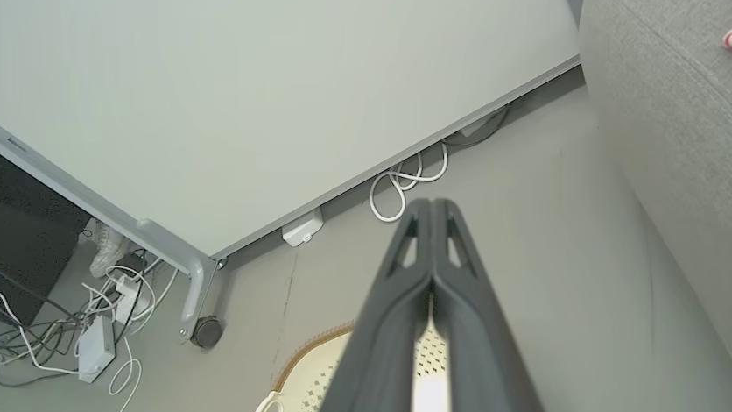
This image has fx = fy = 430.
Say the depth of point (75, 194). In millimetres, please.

That's 915 millimetres.

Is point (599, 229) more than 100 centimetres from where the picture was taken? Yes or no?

no

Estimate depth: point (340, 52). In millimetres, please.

Somewhere near 714 millimetres.

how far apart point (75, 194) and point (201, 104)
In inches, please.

13.5 inches

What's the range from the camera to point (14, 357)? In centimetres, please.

Somewhere near 164.3 centimetres.

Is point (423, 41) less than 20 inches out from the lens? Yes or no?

no

